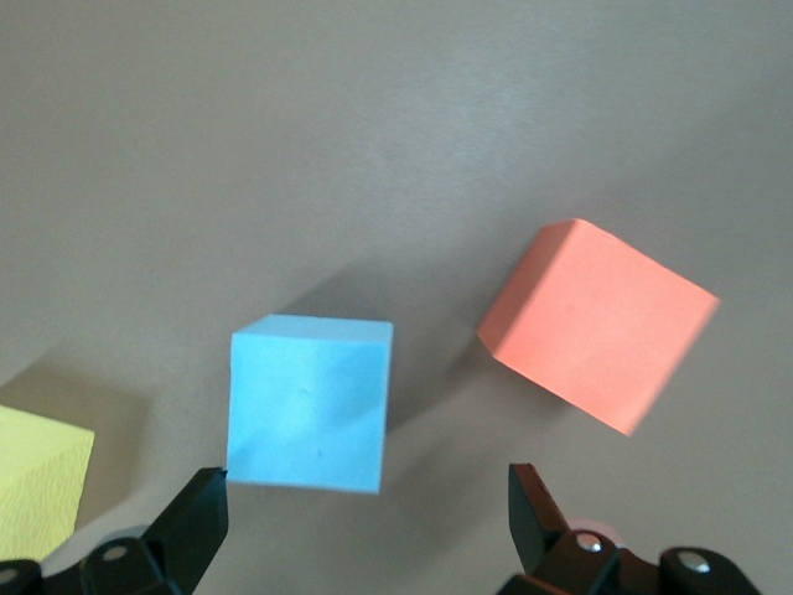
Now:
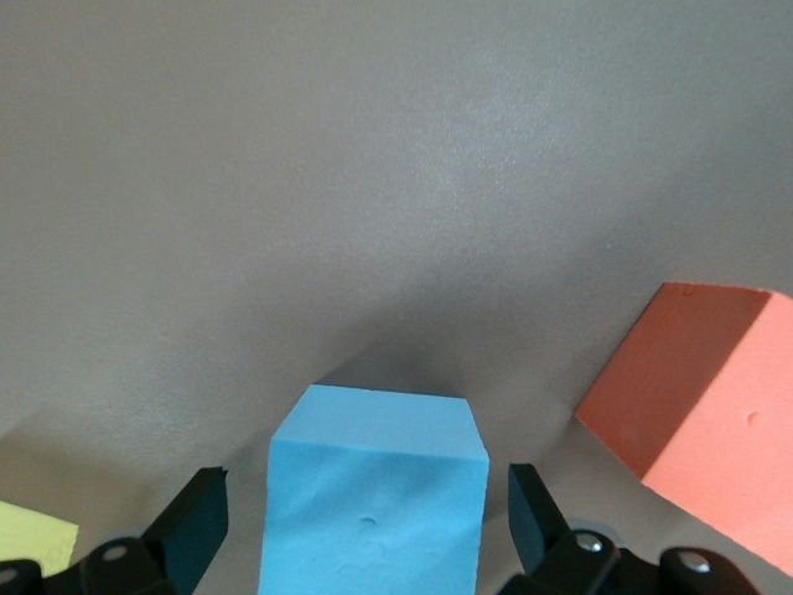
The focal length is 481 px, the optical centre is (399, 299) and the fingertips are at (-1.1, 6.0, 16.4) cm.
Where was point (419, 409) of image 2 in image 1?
[352, 327]
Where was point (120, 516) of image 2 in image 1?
[127, 424]
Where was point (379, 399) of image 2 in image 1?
[321, 321]
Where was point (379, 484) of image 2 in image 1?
[311, 365]
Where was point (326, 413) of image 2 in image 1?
[278, 325]
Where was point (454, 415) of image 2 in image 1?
[376, 327]
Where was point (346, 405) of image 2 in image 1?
[295, 324]
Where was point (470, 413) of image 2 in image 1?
[392, 330]
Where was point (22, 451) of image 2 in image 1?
[49, 375]
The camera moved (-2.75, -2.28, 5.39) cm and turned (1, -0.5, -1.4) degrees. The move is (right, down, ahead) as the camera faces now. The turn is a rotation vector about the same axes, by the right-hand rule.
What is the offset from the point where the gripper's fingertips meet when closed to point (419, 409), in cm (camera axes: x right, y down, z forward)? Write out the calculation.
Match in image 1: (352, 327)
Lens distortion: small
Corrected for the turn = (352, 327) rotated by (-1, 0.5, 1.4) degrees = (355, 334)
Disparity in y = 334 - 409 = -75 px
Pixels from centre = 334 - 299 = 35 px
Depth = (focal length * move down - pixels from centre * move ahead) / disparity = (481 * (-2.28) - 35 * 5.39) / (-75) = (-1096.68 - 188.65) / (-75) = -1285.33 / (-75) = 17.1 cm
Right of the camera = (x - centre x) * depth / focal length = (419 - 399) * 17.1 / 481 = 0.7 cm
Down from the camera = (y - centre y) * depth / focal length = (409 - 299) * 17.1 / 481 = 3.9 cm
Offset = (right, down, depth) - fingertips = (0.7, 3.9, 17.1) - (-1.1, 6.0, 16.4) = (1.8, -2.1, 0.7) cm
Would closing now pinch that exact spot? no
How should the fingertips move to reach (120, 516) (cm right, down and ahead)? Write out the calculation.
Match in image 1: (127, 424)
Lens distortion: small
Corrected for the turn = (127, 424) rotated by (-1, 0.5, 1.4) degrees = (128, 426)
Disparity in y = 426 - 516 = -90 px
Pixels from centre = 426 - 299 = 127 px
Depth = (focal length * move down - pixels from centre * move ahead) / disparity = (481 * (-2.28) - 127 * 5.39) / (-90) = (-1096.68 - 684.53) / (-90) = -1781.21 / (-90) = 19.8 cm
Right of the camera = (x - centre x) * depth / focal length = (120 - 399) * 19.8 / 481 = -11.5 cm
Down from the camera = (y - centre y) * depth / focal length = (516 - 299) * 19.8 / 481 = 8.9 cm
Offset = (right, down, depth) - fingertips = (-11.5, 8.9, 19.8) - (-1.1, 6.0, 16.4) = (-10.4, 2.9, 3.4) cm
Would closing now pinch that exact spot? no
